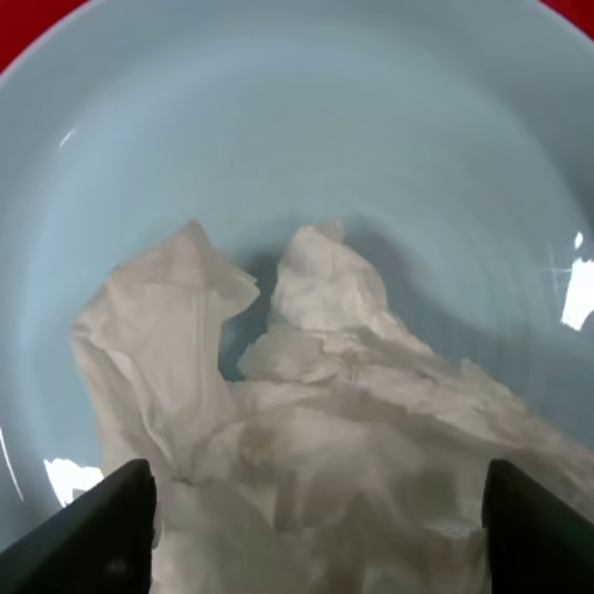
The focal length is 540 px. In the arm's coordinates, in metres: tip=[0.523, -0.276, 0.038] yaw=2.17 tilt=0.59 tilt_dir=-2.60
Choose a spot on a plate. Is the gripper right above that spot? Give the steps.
Plate: pixel (434, 122)
Spot straight below the gripper: (318, 488)
Error right in the picture ≈ 0.030 m
Error up in the picture ≈ 0.087 m
Picture right, in the arm's axes = (cos(yaw), sin(yaw)) = (cos(2.17), sin(2.17)) = (-0.564, 0.826)
Picture up, in the arm's axes = (-sin(yaw), cos(yaw)) = (-0.826, -0.564)
Move = error right · picture right + error up · picture up = 0.030 · (-0.564, 0.826) + 0.087 · (-0.826, -0.564) = (-0.089, -0.024) m
Goal = tip + move = (0.523, -0.276) + (-0.089, -0.024) = (0.434, -0.300) m
Distance to move = √((-0.089)² + (-0.024)²) = 0.092 m
Lined up (within 0.02 m)? 0.092 ≥ 0.02, so no
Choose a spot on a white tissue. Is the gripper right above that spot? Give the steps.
White tissue: pixel (320, 459)
Spot straight below the gripper: (318, 488)
Error right in the picture ≈ 0.000 m
Error up in the picture ≈ 0.005 m
Picture right, in the arm's axes = (cos(yaw), sin(yaw)) = (cos(2.17), sin(2.17)) = (-0.564, 0.826)
Picture up, in the arm's axes = (-sin(yaw), cos(yaw)) = (-0.826, -0.564)
Move = error right · picture right + error up · picture up = 0.000 · (-0.564, 0.826) + 0.005 · (-0.826, -0.564) = (-0.004, -0.003) m
Goal = tip + move = (0.523, -0.276) + (-0.004, -0.003) = (0.519, -0.279) m
Distance to move = √((-0.004)² + (-0.003)²) = 0.005 m
Lined up (within 0.02 m)? 0.005 < 0.02, so yes
